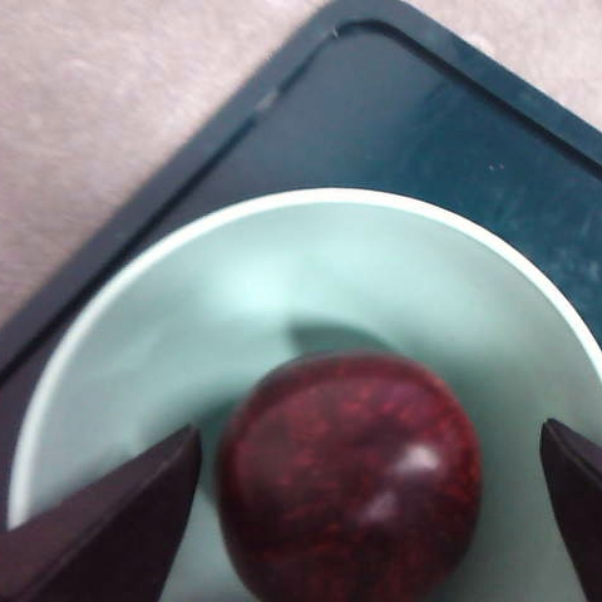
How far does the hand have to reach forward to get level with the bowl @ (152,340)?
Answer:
0.016m
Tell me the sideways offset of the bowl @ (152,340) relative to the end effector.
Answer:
left by 0.052m
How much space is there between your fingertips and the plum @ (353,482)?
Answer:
0.020m
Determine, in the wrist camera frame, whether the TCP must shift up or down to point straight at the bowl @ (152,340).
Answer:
up
